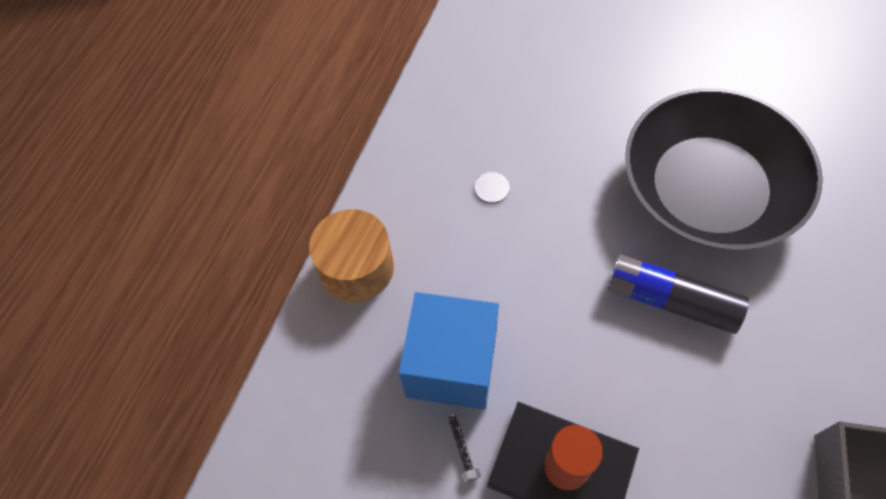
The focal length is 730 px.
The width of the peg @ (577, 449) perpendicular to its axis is 22mm.
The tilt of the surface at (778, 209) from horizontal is 43°.
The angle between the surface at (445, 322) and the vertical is 90°.
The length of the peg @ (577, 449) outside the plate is 39mm.
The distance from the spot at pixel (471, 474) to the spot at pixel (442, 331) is 71mm.
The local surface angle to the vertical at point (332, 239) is 90°.
